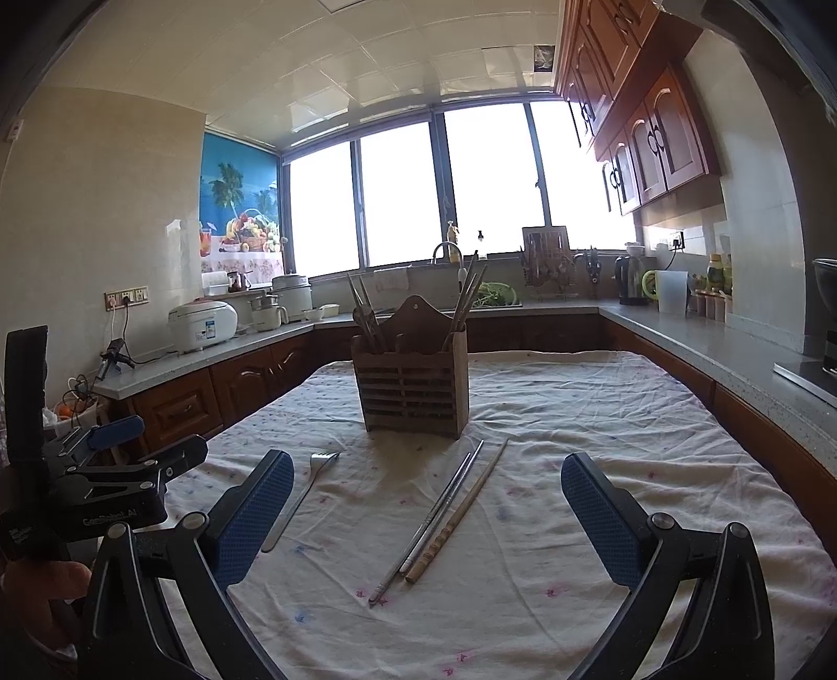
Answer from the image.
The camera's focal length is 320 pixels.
the wooden slatted utensil holder width: 15.3cm
estimated depth of the wooden slatted utensil holder: 41.5cm
